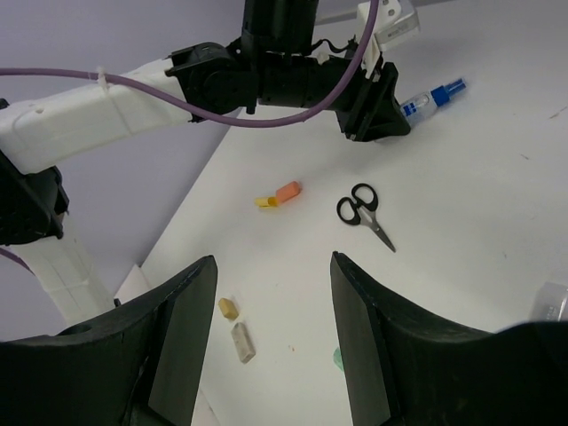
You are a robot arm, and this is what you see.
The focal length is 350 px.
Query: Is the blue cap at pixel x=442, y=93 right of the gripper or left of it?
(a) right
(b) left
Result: a
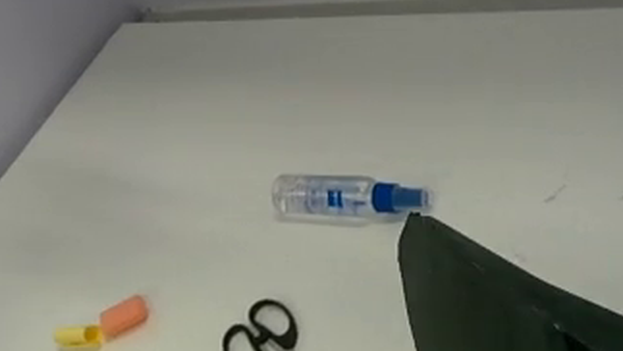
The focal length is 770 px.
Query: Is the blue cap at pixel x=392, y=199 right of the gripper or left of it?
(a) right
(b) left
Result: a
